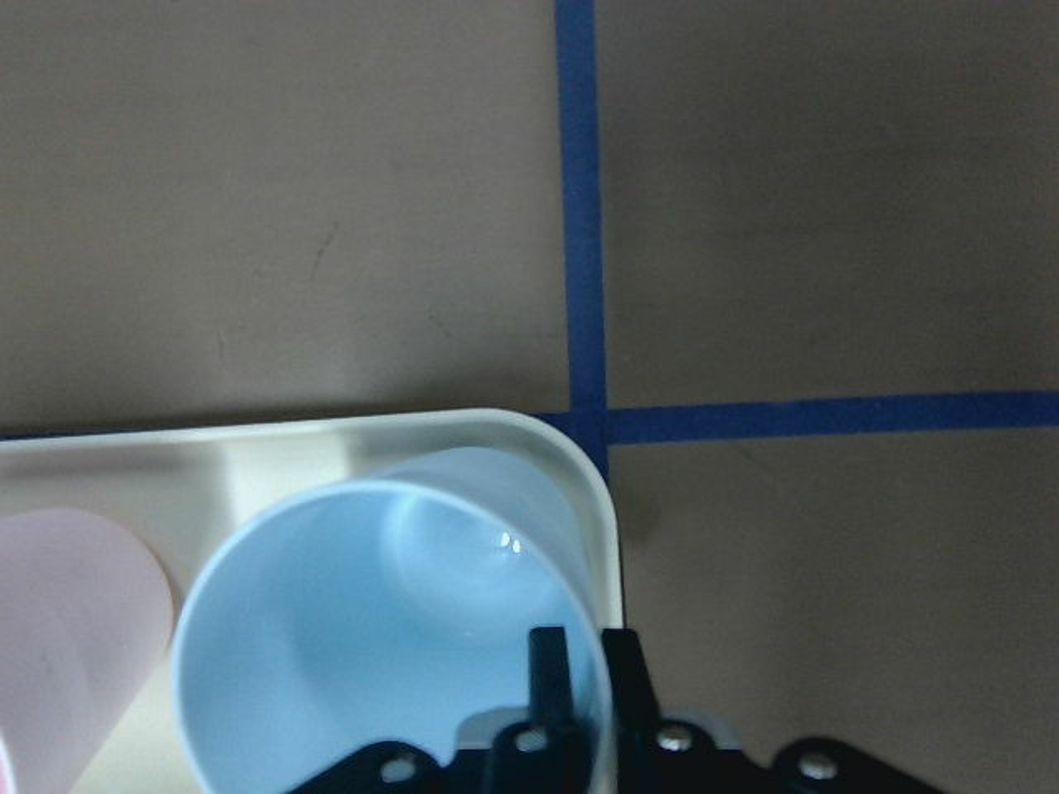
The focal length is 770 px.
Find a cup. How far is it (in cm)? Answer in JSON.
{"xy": [369, 611], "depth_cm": 19.8}
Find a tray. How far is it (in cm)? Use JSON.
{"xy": [182, 488], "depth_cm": 21.4}
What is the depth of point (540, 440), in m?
0.205
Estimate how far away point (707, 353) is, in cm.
20.7
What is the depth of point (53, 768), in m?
0.153
